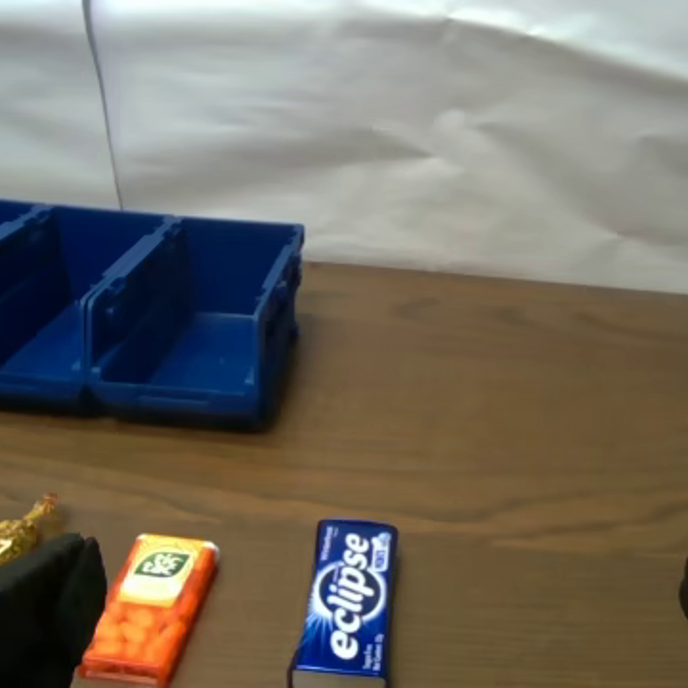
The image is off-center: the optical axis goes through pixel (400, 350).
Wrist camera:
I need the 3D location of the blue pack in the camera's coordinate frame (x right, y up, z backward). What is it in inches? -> [-0.9, -4.2, -10.3]
